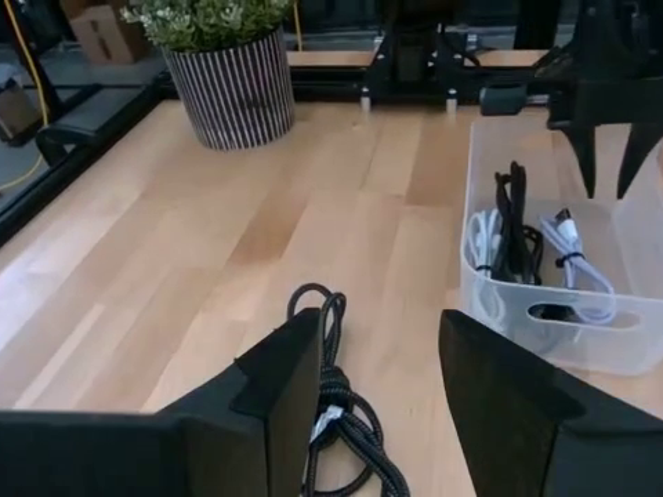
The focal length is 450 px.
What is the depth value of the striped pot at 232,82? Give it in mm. around 479 mm
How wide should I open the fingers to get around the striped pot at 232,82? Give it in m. around 0.126 m
